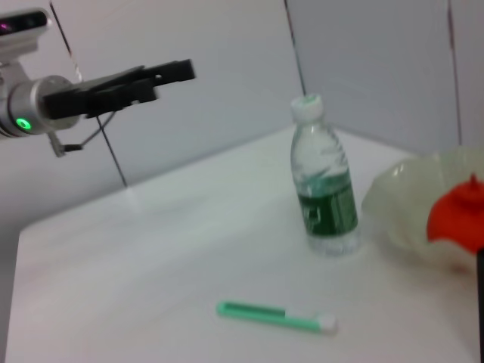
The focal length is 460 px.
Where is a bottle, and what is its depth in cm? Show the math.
Pixel: (324, 190)
Endpoints: (305, 96), (337, 255)
Size in the image = √((337 − 305)² + (255 − 96)²) = 162 px
True size ≈ 17.6 cm
Depth = focal length × true size / size in the image = 460 × 17.6 / 162 = 50.0 cm
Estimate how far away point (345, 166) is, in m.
0.47
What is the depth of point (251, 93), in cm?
90.8
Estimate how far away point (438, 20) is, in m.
0.56
